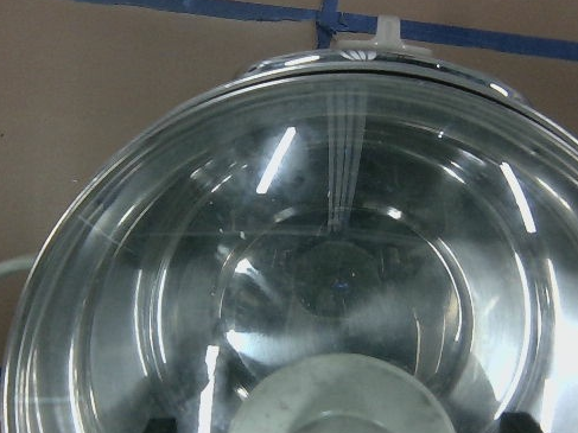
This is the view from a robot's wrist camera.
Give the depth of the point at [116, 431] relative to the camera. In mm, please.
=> 218
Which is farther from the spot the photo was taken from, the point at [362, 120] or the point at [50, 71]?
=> point at [50, 71]
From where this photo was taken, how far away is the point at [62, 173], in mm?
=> 328
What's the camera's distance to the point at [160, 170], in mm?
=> 194
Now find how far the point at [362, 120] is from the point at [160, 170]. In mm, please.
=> 73
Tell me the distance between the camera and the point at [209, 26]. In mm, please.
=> 310
